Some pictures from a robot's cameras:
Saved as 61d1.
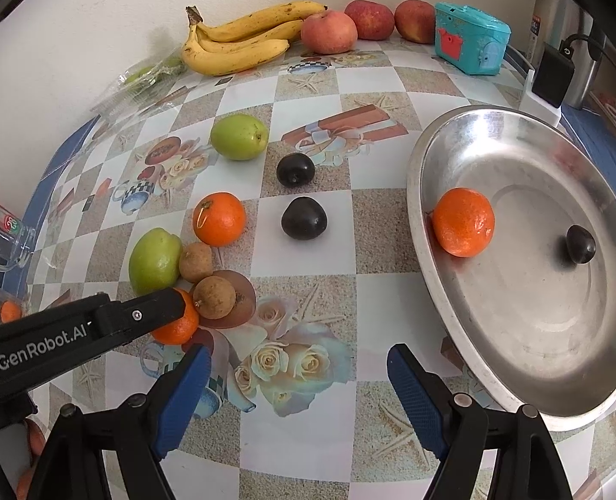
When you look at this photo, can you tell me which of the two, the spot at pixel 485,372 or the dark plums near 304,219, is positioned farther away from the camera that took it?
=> dark plums near 304,219
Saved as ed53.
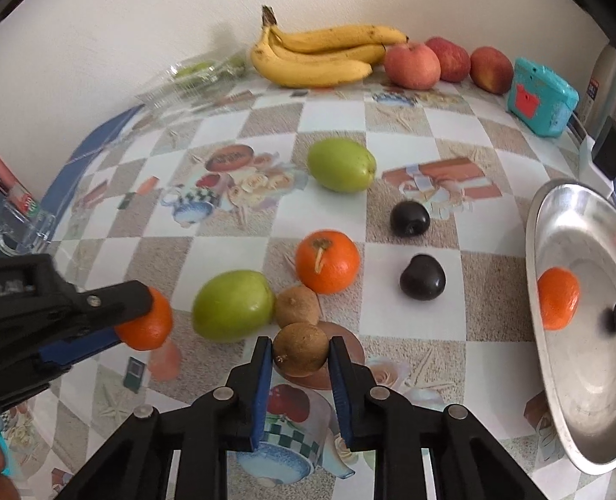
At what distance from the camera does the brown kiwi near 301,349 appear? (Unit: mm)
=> 108
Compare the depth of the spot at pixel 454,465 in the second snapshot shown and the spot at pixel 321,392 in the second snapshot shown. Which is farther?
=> spot at pixel 321,392 in the second snapshot shown
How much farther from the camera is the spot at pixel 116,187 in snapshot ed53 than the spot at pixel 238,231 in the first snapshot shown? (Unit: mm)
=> 103
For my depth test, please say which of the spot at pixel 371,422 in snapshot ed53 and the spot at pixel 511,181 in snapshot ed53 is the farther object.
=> spot at pixel 511,181 in snapshot ed53
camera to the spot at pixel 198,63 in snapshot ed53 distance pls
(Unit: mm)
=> 370
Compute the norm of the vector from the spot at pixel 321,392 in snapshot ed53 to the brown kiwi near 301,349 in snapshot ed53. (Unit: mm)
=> 39
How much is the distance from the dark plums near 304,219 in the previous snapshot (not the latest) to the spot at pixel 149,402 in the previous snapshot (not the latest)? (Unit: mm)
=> 124
